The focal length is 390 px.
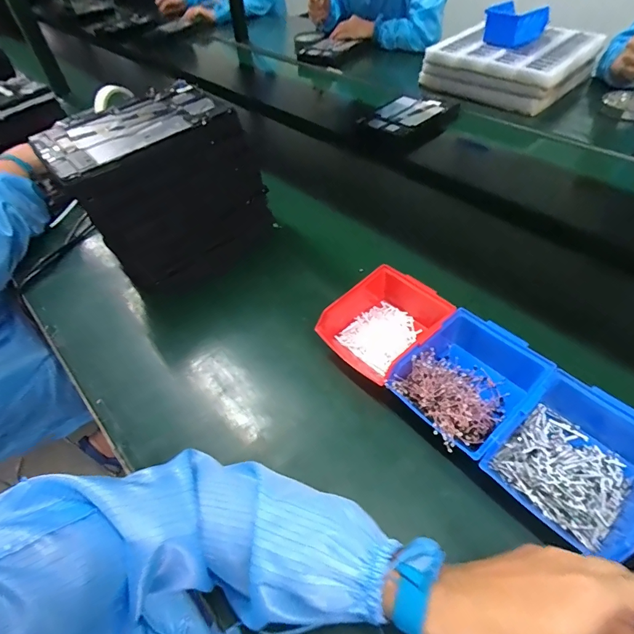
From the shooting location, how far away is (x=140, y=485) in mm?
291

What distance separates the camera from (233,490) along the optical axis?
316 mm

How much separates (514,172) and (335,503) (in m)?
1.153

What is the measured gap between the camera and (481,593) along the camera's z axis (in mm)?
242

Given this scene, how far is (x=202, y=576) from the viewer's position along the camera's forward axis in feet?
0.987

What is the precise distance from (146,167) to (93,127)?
0.116 meters

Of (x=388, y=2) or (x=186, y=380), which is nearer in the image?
(x=186, y=380)

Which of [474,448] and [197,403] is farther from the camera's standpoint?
[197,403]

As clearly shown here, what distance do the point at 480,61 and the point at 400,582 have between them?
1128mm

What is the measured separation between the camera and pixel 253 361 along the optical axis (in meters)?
0.530

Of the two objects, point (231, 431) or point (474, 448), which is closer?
point (474, 448)

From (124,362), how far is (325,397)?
0.943ft

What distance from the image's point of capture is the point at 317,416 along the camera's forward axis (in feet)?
1.586

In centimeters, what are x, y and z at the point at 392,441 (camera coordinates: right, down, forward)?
(9.0, 14.8, 46.1)

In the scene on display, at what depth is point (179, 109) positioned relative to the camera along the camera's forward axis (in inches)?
21.43

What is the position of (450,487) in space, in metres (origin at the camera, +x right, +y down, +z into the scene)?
(0.143, 0.183, 0.415)

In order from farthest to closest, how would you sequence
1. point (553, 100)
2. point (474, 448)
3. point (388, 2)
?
1. point (388, 2)
2. point (553, 100)
3. point (474, 448)

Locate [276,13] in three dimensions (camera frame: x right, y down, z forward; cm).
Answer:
(-19.1, -143.9, 183.2)

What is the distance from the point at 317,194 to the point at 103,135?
0.617m

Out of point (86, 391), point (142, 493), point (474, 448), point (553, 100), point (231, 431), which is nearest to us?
point (142, 493)

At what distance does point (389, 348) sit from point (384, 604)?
11.64 inches

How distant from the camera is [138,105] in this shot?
1.804 ft

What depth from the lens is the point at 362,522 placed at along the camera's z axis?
285 mm
